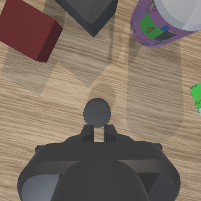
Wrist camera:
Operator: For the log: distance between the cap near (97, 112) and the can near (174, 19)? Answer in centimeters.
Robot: 15 cm
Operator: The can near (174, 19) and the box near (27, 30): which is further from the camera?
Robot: the box
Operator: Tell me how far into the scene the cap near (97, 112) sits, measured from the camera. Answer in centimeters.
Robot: 23 cm
